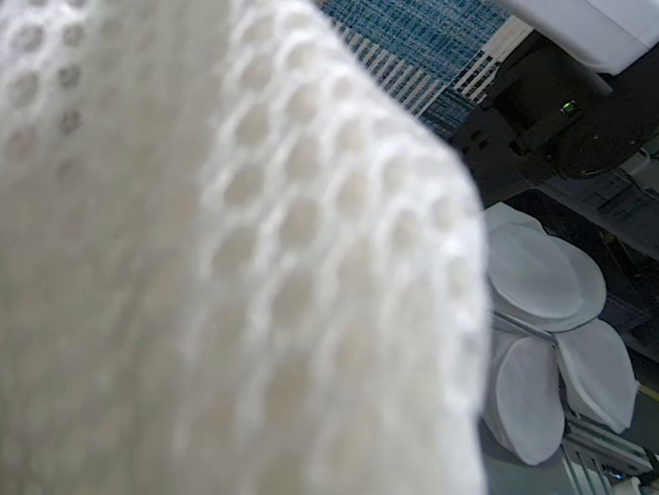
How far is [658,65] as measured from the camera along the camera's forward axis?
1.277 feet

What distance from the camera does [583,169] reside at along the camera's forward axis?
1.456 feet

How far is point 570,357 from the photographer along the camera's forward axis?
2.746 feet

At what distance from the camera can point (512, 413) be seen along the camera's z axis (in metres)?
0.79

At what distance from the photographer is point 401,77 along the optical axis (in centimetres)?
72.6

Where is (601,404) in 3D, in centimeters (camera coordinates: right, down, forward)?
(34.8, 18.5, 84.9)

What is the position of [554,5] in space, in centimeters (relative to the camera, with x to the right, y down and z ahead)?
(12.5, -13.1, 31.8)

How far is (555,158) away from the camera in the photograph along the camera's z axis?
446mm

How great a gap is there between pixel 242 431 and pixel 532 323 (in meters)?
0.81

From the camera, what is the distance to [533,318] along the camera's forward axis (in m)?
0.81

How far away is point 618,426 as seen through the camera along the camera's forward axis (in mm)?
855

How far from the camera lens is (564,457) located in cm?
85.1

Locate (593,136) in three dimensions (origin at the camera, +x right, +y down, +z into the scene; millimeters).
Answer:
(185, -79, 425)
